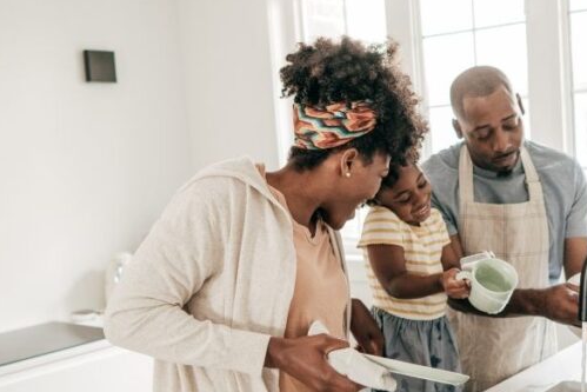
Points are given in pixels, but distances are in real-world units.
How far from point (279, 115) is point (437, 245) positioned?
1.90m

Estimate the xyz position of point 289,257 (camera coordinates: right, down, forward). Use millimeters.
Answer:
(-6, 116, 1541)

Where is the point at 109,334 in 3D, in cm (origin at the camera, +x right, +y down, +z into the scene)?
(-33, 25, 150)

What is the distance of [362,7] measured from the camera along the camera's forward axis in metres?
3.61

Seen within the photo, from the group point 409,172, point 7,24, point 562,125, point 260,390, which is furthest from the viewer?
point 7,24

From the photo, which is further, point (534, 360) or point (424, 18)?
point (424, 18)

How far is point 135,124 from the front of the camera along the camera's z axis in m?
4.01

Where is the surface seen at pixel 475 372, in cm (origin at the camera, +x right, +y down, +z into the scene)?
(50, 48, 219)

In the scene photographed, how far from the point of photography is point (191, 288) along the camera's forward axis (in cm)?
151

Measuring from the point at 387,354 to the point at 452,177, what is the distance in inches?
21.2

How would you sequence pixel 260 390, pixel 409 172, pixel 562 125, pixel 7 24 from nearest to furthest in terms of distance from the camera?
pixel 260 390
pixel 409 172
pixel 562 125
pixel 7 24

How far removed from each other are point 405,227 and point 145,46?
2.41m

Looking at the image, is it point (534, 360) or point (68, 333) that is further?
point (68, 333)

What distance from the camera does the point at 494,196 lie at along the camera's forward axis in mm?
2223

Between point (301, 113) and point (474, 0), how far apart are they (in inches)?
73.0

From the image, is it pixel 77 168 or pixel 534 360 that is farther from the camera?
pixel 77 168

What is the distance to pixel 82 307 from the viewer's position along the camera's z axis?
375cm

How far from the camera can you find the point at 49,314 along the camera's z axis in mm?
3613

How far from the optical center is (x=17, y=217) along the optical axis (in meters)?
3.52

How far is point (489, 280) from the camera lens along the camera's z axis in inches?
72.4

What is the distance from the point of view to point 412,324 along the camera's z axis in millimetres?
2020

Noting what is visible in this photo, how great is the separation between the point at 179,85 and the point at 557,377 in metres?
2.77

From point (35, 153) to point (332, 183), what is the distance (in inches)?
91.5
